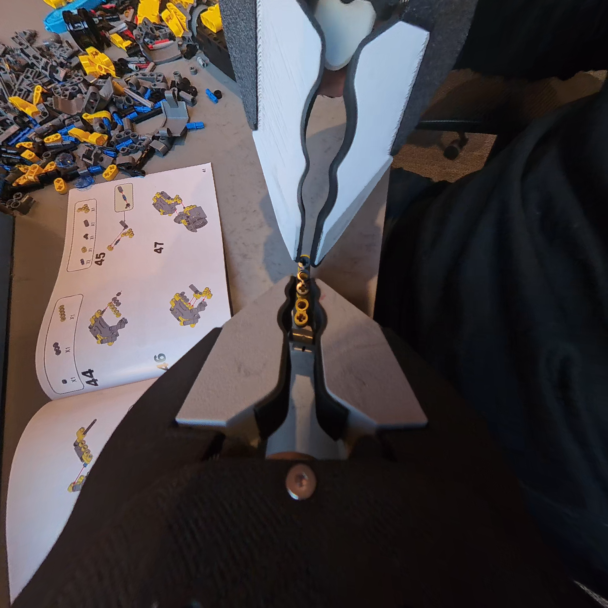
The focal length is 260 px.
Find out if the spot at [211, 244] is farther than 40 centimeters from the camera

no

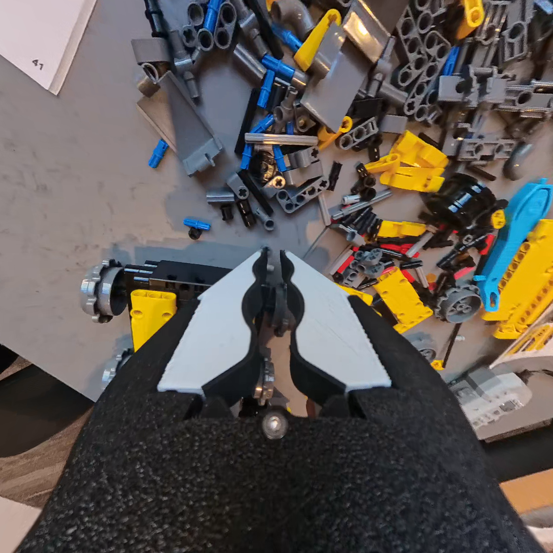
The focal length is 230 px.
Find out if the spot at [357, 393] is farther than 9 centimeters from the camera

no

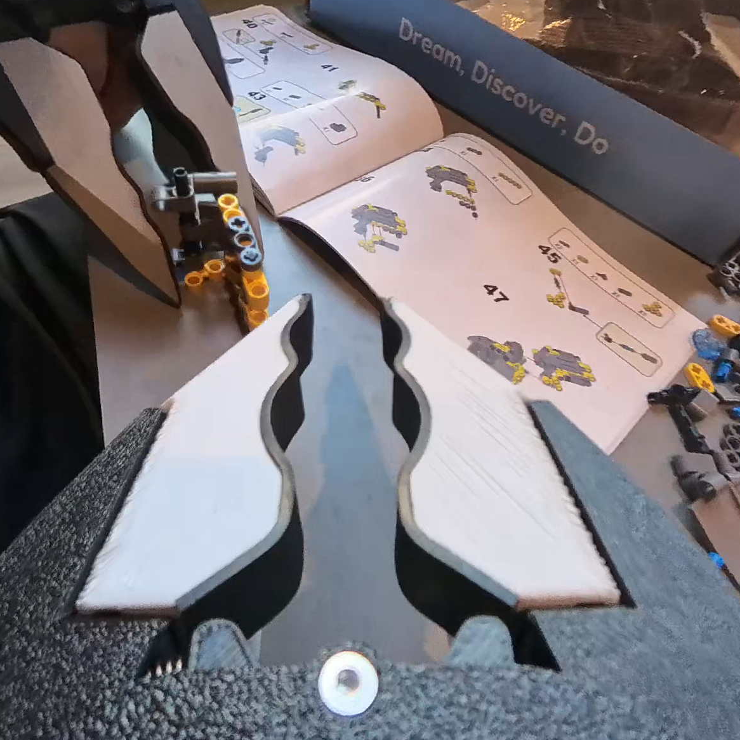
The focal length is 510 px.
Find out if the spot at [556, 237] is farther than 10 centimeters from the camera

yes

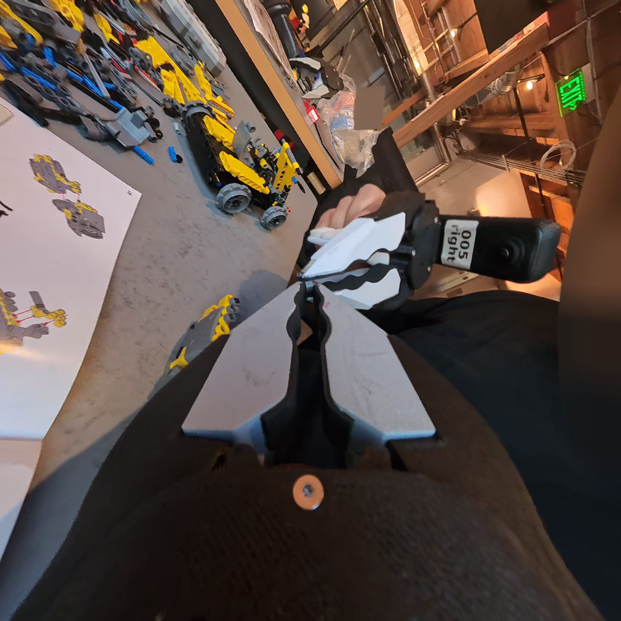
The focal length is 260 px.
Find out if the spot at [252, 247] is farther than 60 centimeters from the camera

no

